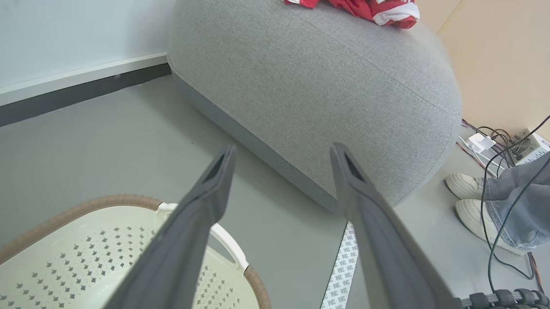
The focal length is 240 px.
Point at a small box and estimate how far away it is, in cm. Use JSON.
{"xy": [523, 143], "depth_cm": 107.8}
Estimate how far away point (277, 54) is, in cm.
37.9
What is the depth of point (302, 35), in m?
0.367
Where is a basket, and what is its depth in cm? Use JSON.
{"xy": [114, 200], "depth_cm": 23.9}
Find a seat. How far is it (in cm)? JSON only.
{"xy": [319, 81], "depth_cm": 36.5}
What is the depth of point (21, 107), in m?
0.377
